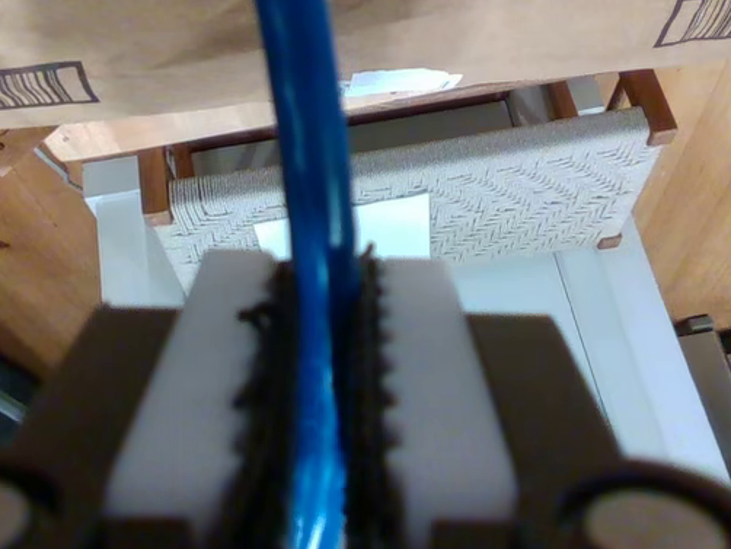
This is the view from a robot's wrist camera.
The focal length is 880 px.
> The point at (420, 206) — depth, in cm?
approximately 146.9 cm
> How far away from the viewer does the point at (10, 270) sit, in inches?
approximately 77.6 in
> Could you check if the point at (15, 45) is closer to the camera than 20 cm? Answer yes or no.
no
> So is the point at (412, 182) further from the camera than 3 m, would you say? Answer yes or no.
no
